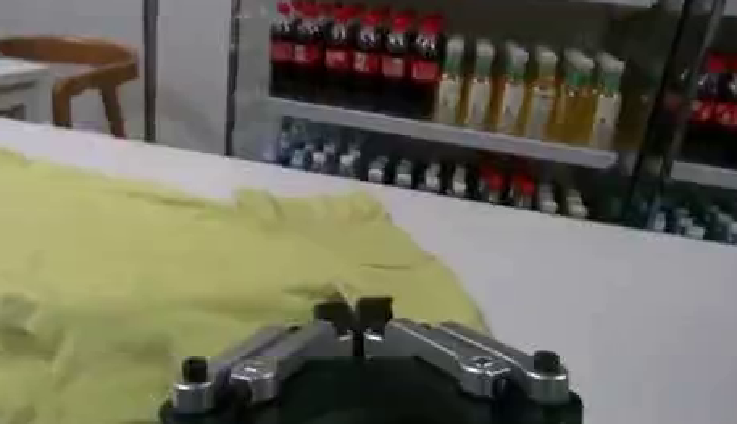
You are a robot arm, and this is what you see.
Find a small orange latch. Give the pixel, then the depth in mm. I can't find the small orange latch in this picture.
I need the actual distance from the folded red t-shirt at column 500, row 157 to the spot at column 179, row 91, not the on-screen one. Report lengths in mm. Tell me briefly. No folded red t-shirt in view, so I can't say.
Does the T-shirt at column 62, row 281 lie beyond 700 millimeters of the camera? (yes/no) No.
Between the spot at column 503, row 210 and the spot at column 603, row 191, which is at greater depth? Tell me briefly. The spot at column 603, row 191 lies farther out.
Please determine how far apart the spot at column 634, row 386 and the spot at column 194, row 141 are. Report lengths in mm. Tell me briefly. 1991 millimeters
